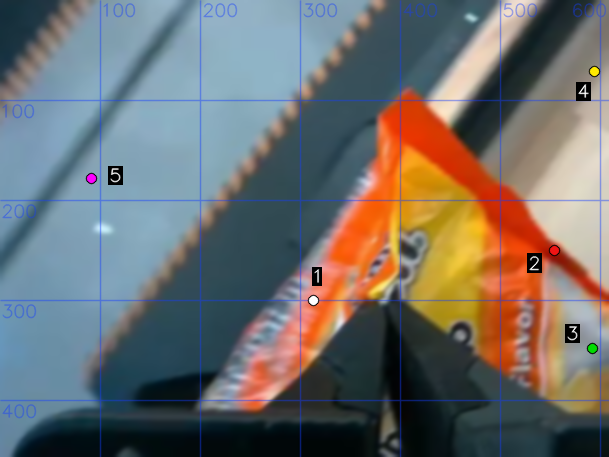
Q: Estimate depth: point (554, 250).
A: 0.121 m
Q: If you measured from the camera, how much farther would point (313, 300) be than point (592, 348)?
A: 0.034 m
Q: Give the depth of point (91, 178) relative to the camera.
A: 1.559 m
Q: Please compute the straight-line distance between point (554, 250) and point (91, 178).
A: 1.632 m
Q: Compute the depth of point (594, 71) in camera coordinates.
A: 0.225 m
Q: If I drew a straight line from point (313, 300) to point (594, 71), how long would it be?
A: 0.195 m
